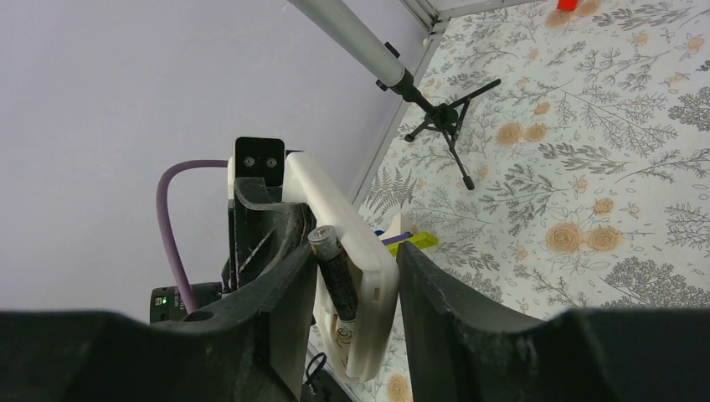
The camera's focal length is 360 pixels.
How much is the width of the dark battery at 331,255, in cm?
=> 1.0 cm
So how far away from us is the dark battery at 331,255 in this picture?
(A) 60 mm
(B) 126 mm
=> B
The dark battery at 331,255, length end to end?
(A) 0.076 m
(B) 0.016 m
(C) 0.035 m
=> C
